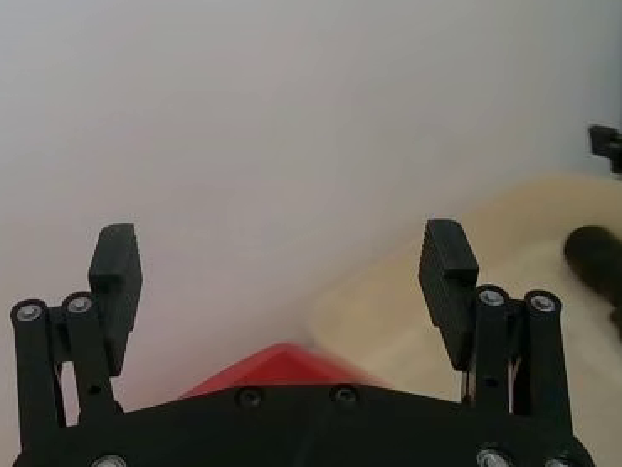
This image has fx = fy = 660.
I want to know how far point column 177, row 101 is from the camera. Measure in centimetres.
Roughly 43.1 cm.
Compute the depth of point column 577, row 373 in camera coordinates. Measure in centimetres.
Roughly 58.0 cm.
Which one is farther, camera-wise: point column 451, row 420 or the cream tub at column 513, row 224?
The cream tub at column 513, row 224.
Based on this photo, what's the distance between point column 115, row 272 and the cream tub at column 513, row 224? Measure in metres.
Roughly 0.623 m.
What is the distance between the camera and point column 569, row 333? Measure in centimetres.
Roughly 62.2 cm.
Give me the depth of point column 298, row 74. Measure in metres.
Roughly 0.501 m.
